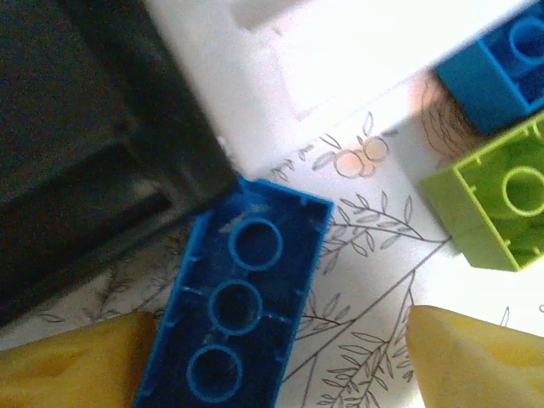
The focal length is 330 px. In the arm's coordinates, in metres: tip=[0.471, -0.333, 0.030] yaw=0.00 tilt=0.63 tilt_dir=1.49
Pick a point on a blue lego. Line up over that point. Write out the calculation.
Blue lego: at (242, 306)
Spot straight below the gripper: (281, 325)
Error right in the picture ≈ -0.011 m
Error up in the picture ≈ 0.005 m
Picture right, in the arm's axes = (cos(yaw), sin(yaw)) = (cos(0.00), sin(0.00)) = (1.000, 0.000)
Picture up, in the arm's axes = (-sin(yaw), cos(yaw)) = (0.000, 1.000)
Move = error right × picture right + error up × picture up = -0.011 × (1.000, 0.000) + 0.005 × (0.000, 1.000) = (-0.011, 0.005) m
Target = tip + move = (0.471, -0.333) + (-0.011, 0.005) = (0.460, -0.328) m
Length of the move = √((-0.011)² + 0.005²) = 0.012 m
Lined up before moving (within 0.02 m)? 0.012 < 0.02, so yes
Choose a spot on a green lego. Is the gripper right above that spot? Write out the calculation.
Green lego: at (501, 200)
Spot straight below the gripper: (281, 325)
Error right in the picture ≈ 0.058 m
Error up in the picture ≈ 0.033 m
Picture right, in the arm's axes = (cos(yaw), sin(yaw)) = (cos(0.00), sin(0.00)) = (1.000, 0.000)
Picture up, in the arm's axes = (-sin(yaw), cos(yaw)) = (0.000, 1.000)
Move = error right × picture right + error up × picture up = 0.058 × (1.000, 0.000) + 0.033 × (0.000, 1.000) = (0.058, 0.033) m
Target = tip + move = (0.471, -0.333) + (0.058, 0.033) = (0.529, -0.300) m
Length of the move = √(0.058² + 0.033²) = 0.067 m
Lined up (within 0.02 m)? 0.067 ≥ 0.02, so no
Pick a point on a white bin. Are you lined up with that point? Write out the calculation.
White bin: at (339, 51)
Spot straight below the gripper: (281, 325)
Error right in the picture ≈ 0.012 m
Error up in the picture ≈ 0.061 m
Picture right, in the arm's axes = (cos(yaw), sin(yaw)) = (cos(0.00), sin(0.00)) = (1.000, 0.000)
Picture up, in the arm's axes = (-sin(yaw), cos(yaw)) = (0.000, 1.000)
Move = error right × picture right + error up × picture up = 0.012 × (1.000, 0.000) + 0.061 × (0.000, 1.000) = (0.012, 0.061) m
Target = tip + move = (0.471, -0.333) + (0.012, 0.061) = (0.483, -0.272) m
Length of the move = √(0.012² + 0.061²) = 0.062 m
Lined up (within 0.02 m)? 0.062 ≥ 0.02, so no
